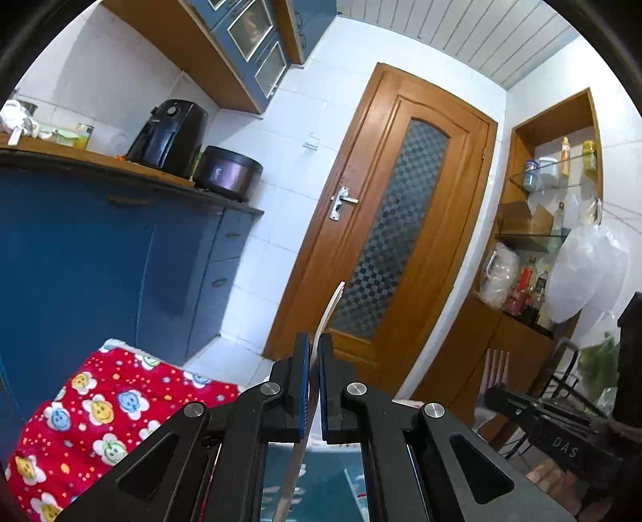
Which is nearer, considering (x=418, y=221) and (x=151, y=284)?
(x=151, y=284)

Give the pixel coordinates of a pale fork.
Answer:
[326, 317]

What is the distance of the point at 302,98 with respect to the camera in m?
1.162

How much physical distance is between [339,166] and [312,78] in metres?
0.617

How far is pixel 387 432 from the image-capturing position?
2.29 inches

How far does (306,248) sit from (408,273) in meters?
0.560

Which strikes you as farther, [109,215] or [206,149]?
[206,149]

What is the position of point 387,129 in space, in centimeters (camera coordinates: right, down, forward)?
(38.5, -79.4, 114.3)

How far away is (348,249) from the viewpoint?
1.263 m

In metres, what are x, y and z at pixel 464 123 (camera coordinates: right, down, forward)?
(0.902, -0.926, 1.099)

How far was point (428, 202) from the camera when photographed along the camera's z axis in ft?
3.960

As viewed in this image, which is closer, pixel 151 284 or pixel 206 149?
pixel 151 284

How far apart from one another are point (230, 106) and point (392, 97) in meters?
0.932

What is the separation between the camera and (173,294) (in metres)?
0.739

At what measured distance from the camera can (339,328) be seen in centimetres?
134.4

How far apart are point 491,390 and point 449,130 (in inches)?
58.76

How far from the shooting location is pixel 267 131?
1.208 meters

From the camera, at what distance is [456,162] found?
3.777 ft
